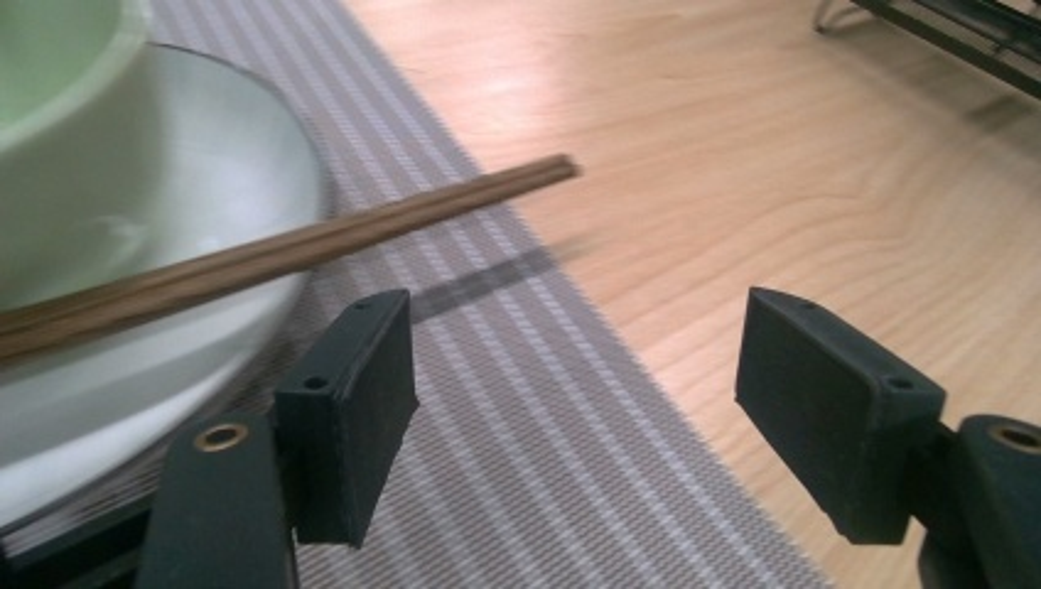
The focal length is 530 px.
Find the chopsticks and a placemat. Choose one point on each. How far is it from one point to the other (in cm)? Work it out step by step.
Chopsticks: pixel (281, 251), depth ~ 14.0 cm
Placemat: pixel (541, 442), depth ~ 15.2 cm
Offset across the image ~ 8.8 cm
Depth offset = 15.2 - 14.0 = 1.2 cm
Total distance = sqrt(offset across the image**2 + depth offset**2) = sqrt(8.8**2 + 1.2**2) = 8.9 cm
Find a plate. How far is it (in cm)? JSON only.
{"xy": [185, 379], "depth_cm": 14.3}
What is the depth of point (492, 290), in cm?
18.2
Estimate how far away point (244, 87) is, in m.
0.183
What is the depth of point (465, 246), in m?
0.193
